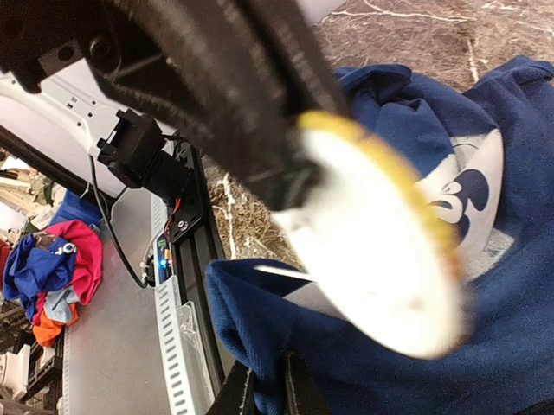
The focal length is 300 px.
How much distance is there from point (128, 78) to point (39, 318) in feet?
2.254

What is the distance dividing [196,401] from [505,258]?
0.285m

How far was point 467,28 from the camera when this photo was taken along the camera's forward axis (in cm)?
25.8

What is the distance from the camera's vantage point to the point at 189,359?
0.276 meters

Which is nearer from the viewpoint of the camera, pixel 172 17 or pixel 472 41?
pixel 172 17

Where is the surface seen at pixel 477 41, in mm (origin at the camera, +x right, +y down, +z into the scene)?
(236, -190, 242)

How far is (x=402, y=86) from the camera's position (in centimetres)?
21.6

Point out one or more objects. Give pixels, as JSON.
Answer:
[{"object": "small round brooch", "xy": [376, 251]}]

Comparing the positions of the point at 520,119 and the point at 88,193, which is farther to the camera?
the point at 88,193

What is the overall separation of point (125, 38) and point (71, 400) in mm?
615

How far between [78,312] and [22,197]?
744 millimetres

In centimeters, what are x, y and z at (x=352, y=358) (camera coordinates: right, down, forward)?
(3.7, 6.6, 11.6)

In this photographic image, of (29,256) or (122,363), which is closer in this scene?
(122,363)

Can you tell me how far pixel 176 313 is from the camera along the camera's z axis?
0.321 meters

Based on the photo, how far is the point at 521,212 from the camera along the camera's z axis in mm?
136

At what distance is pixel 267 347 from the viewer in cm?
8.4

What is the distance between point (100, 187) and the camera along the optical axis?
0.612 metres

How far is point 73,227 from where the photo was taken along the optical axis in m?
0.547
